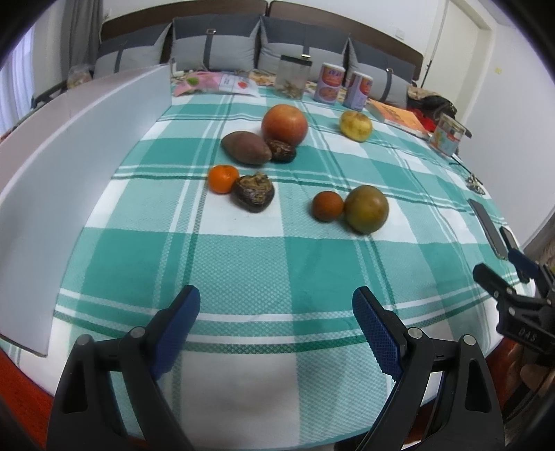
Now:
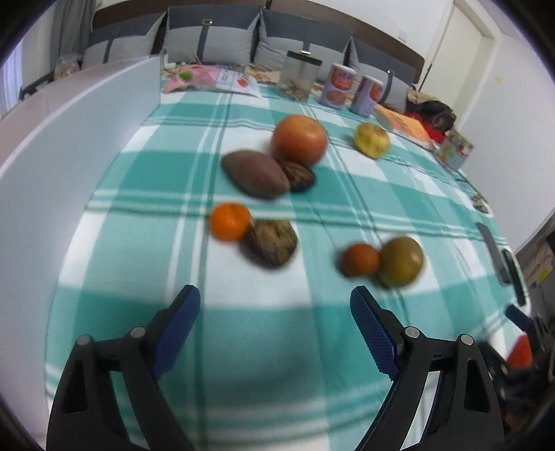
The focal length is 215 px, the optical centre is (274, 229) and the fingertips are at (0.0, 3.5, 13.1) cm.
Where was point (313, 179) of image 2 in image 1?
[293, 151]
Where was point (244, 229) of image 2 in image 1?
[232, 181]
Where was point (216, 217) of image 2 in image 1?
[212, 173]
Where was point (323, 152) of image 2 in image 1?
[304, 133]
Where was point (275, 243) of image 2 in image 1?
[255, 188]
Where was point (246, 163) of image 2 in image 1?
[237, 139]
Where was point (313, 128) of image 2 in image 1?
[294, 113]
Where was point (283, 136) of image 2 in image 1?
[269, 121]
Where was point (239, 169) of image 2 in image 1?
[233, 145]
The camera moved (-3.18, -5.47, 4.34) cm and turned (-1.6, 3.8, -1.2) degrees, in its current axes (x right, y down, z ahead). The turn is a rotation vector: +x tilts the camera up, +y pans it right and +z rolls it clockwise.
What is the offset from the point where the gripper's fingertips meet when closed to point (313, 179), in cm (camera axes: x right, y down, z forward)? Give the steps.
In image 1: (293, 151)
Lens distortion: too large to triangulate
Depth by eye ≈ 21.7 cm
Right of the camera ≈ 4.0 cm
Down from the camera ≈ -5.2 cm
Offset = (right, down, depth) - fingertips = (4.0, -5.2, 21.7) - (0.0, 3.5, 13.1) = (4.0, -8.7, 8.6) cm
Is that point where the fingertips would close? no
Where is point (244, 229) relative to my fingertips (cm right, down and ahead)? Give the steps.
In image 1: (232, 181)
Lens distortion: small
Corrected for the turn = (232, 181) rotated by (1.6, -3.8, 1.2) degrees = (218, 173)
Disparity in y = 173 - 229 = -56 px
Pixels from centre = 173 - 229 = -56 px
Depth = (focal length * move down - pixels from centre * move ahead) / disparity = (215 * (-5.47) - (-56) * 4.34) / (-56) = (-1176.05 - (-243.04)) / (-56) = -933.01 / (-56) = 16.7 cm
Right of the camera = (x - centre x) * depth / focal length = (244 - 274) * 16.7 / 215 = -2.3 cm
Down from the camera = (y - centre y) * depth / focal length = (229 - 229) * 16.7 / 215 = 0.0 cm
Offset = (right, down, depth) - fingertips = (-2.3, 0.0, 16.7) - (0.0, 3.5, 13.1) = (-2.3, -3.5, 3.6) cm
Is that point where the fingertips would close? no
